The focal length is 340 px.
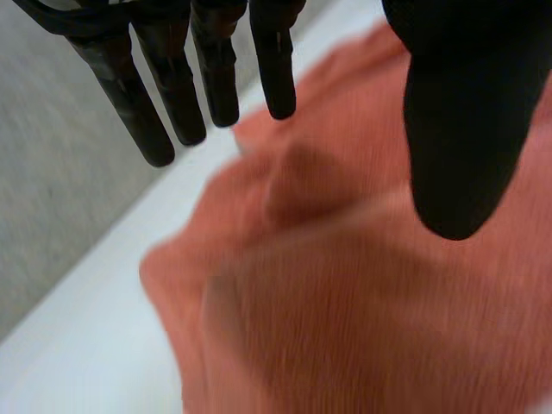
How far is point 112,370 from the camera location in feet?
0.84

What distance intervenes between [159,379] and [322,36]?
554 mm

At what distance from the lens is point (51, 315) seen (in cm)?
42.3

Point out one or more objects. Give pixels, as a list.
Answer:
- towel (345, 303)

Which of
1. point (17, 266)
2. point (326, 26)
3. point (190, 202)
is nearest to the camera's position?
point (190, 202)

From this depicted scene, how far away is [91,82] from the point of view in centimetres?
50.2

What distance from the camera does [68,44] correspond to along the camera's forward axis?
47.9 centimetres

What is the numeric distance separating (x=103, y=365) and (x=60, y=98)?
396 mm

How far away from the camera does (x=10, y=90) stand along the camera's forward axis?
449mm

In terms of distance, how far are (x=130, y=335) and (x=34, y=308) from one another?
32.6 centimetres

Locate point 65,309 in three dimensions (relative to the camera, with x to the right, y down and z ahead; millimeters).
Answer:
(-257, 121, 407)

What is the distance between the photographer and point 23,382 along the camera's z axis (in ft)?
1.09

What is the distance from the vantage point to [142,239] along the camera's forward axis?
16.00 inches

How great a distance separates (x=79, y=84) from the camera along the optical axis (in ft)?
1.62

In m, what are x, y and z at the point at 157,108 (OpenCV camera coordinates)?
(-0.198, -0.169, 0.561)

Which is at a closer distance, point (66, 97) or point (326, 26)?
point (66, 97)

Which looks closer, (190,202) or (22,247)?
(190,202)

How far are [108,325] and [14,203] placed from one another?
28.8 centimetres
